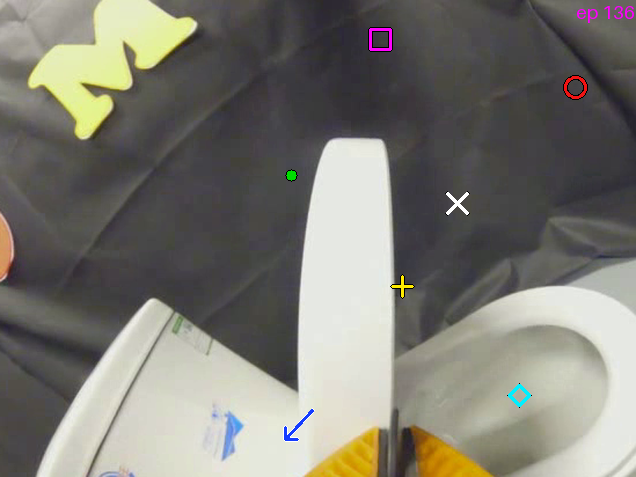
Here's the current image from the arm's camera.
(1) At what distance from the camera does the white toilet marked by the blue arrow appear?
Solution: The depth is 0.455 m.
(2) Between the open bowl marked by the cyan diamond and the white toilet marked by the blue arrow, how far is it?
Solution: Roughly 0.345 m in a straight line.
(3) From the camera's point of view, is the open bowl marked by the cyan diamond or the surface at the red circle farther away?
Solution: That would be the surface at the red circle.
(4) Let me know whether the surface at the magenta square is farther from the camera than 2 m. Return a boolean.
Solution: False
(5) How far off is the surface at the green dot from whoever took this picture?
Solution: Maybe 0.890 m.
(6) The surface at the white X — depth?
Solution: Close to 0.959 m.
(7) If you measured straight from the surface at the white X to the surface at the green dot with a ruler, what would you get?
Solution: 0.447 m or so.
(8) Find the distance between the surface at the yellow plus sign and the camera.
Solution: The depth is 1.069 m.
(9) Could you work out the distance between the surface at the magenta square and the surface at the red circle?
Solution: Just about 0.491 m.
